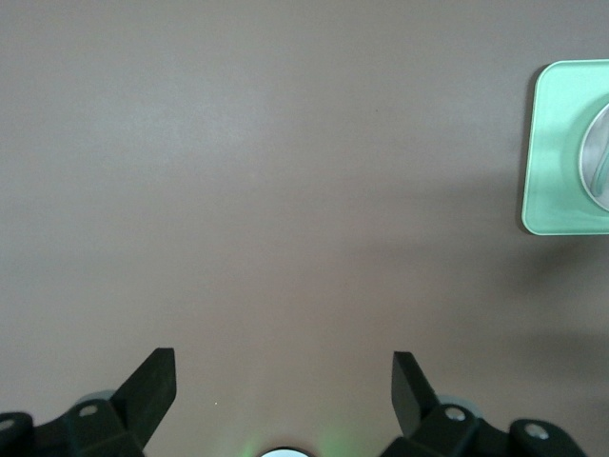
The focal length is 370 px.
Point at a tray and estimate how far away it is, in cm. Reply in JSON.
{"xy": [546, 143], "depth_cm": 57.7}
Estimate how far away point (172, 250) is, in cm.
62.9
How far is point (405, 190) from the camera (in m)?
0.600
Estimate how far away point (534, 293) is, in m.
0.630
